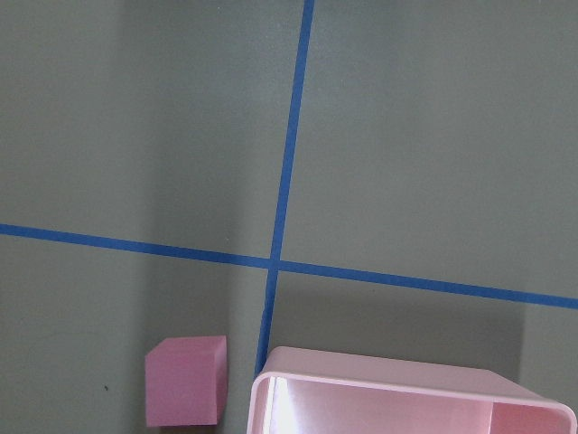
Operator: What's the range from the camera to pixel (63, 92)?
Robot: approx. 41.8 cm
Operator: dist pixel (320, 306) to pixel (560, 193)?
Robot: approx. 26.8 cm
Operator: Distance from pixel (470, 283) to pixel (56, 355)?
Robot: approx. 42.0 cm
Operator: What's the range from the camera to pixel (330, 23)?
Robot: approx. 42.1 cm
